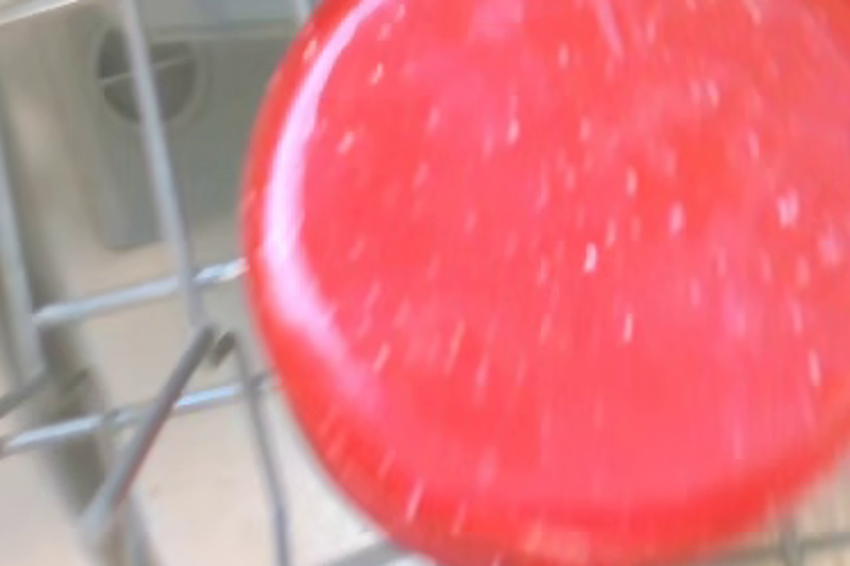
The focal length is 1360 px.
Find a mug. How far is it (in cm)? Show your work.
Location: (603, 217)
Edges: (276, 77), (813, 487)
Size in the image = √((813 - 276)² + (487 - 77)²) = 676 px
True size ≈ 8.1 cm
Depth = focal length × true size / size in the image = 1360 × 8.1 / 676 = 16.3 cm
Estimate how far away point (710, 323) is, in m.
0.15
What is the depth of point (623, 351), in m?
0.16
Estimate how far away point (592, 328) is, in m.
0.16
